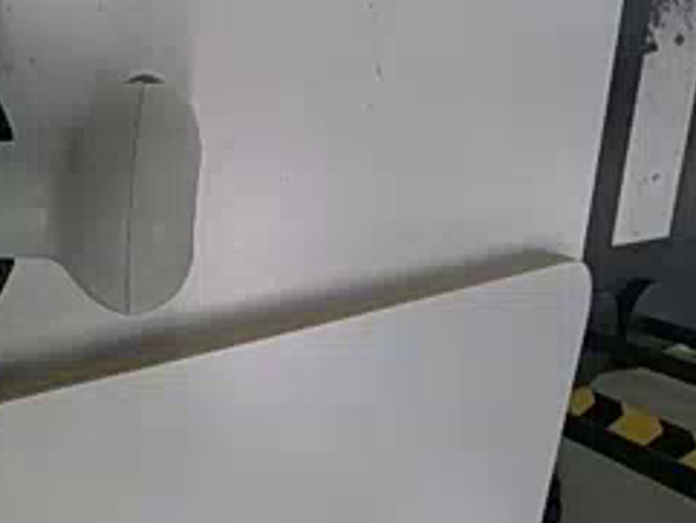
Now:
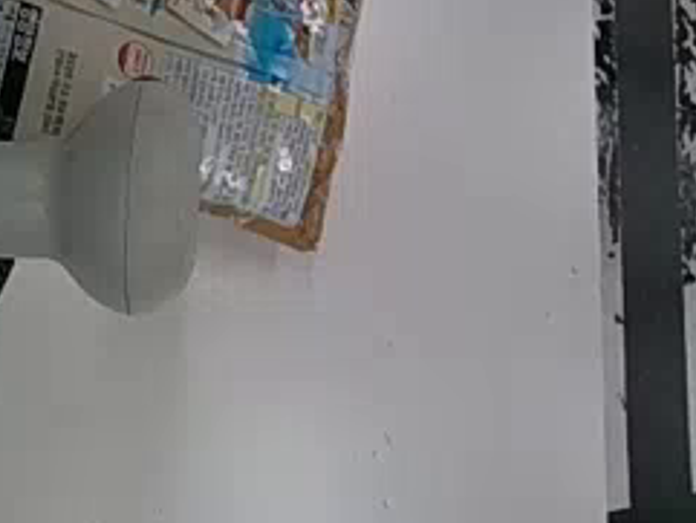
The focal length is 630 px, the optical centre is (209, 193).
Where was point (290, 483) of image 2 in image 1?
[268, 15]
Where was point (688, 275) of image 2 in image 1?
[651, 44]
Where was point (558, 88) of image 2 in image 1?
out of view
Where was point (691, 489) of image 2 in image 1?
[611, 243]
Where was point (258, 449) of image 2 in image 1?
out of view
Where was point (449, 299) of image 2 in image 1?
out of view
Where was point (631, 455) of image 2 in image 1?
hidden
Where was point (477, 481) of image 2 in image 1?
[481, 71]
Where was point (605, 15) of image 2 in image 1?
out of view
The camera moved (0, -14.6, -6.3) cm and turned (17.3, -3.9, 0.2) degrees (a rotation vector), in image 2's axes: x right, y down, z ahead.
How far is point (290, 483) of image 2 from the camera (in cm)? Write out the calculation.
In image 1: (268, 15)
Lens distortion: small
Corrected for the turn = (268, 15) rotated by (-17.3, 3.9, -0.2) degrees = (309, 209)
Parallax in y = 209 - 483 = -274 px
Pixels from centre = 209 - 193 = 16 px
Depth = (focal length × move down - pixels from centre × move ahead) / parallax = (630 × (-14.6) - 16 × (-6.3)) / (-274) = (-9198 - (-100.8)) / (-274) = -9097.2 / (-274) = 33.2 cm
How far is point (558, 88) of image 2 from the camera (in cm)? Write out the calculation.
In image 1: out of view, so can't triangulate
Estimated depth ≈ 46.9 cm
